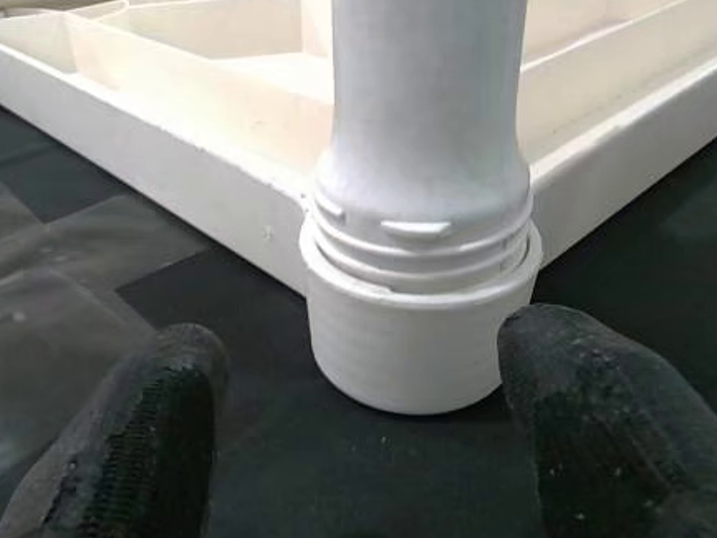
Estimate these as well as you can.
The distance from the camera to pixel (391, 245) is 13.0 centimetres.
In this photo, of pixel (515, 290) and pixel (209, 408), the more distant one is pixel (515, 290).
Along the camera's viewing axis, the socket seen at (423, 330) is 13.7 centimetres out.
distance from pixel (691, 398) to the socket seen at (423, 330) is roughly 7.0 centimetres
